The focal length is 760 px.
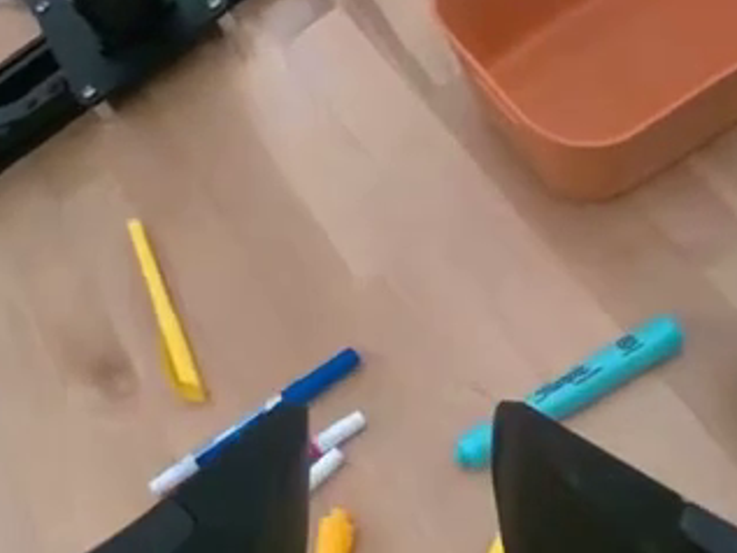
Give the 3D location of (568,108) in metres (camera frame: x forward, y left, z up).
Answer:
(0.439, -0.113, 0.095)

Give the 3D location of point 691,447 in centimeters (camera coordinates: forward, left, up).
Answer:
(34.9, -14.9, -7.9)

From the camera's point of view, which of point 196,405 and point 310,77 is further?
point 310,77

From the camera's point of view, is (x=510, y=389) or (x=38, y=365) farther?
(x=38, y=365)

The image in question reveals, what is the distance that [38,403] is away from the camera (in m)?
0.454

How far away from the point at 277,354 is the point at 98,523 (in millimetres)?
139

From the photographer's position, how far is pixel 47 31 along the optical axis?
55.2 cm

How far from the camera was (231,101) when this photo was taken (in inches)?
20.24

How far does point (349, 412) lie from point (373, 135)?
175 mm

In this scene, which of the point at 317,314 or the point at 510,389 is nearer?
the point at 510,389

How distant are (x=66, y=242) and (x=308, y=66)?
202 mm

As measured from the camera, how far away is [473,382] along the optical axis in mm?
389

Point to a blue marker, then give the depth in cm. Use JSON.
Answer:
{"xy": [324, 375], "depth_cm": 40.1}

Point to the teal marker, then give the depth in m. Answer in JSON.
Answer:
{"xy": [568, 391], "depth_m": 0.359}

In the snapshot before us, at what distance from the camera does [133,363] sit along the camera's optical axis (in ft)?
1.468

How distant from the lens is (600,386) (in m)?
0.360

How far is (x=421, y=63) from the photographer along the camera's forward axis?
0.484 meters

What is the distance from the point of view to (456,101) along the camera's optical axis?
1.527ft

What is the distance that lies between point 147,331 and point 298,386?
114 millimetres
